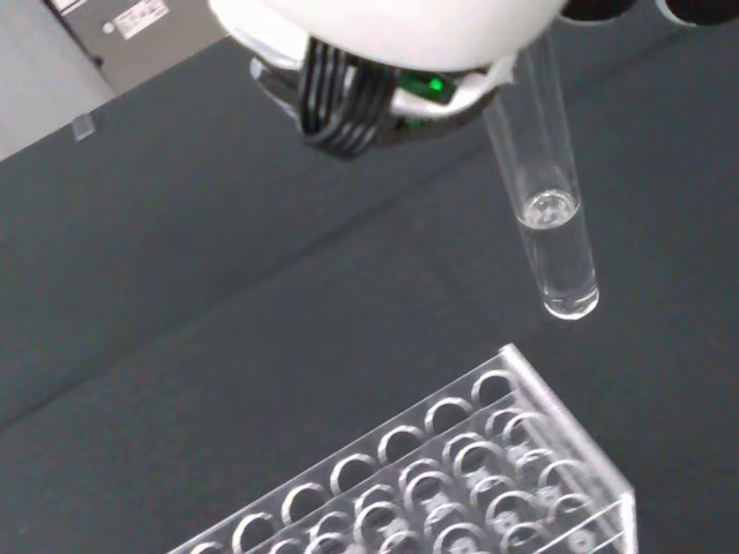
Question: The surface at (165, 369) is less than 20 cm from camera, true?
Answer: no

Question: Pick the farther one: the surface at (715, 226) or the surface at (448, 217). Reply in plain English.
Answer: Looks like the surface at (448, 217).

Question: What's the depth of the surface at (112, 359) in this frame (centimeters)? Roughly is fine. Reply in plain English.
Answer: 48 cm.

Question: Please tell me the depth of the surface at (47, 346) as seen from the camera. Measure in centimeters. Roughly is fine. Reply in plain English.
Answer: Looks like 51 cm.

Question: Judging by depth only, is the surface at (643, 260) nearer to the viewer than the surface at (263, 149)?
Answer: yes

